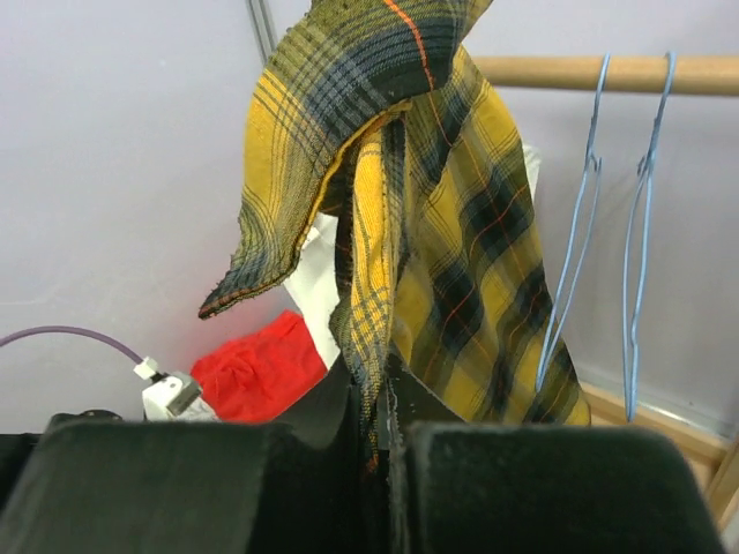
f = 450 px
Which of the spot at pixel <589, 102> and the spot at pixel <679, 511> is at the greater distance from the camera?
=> spot at pixel <589, 102>
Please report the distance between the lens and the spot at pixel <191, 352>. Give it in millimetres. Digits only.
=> 965
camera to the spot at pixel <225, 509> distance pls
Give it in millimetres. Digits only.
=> 30
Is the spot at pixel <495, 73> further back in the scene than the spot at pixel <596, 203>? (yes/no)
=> no
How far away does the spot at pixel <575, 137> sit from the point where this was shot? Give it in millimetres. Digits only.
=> 617
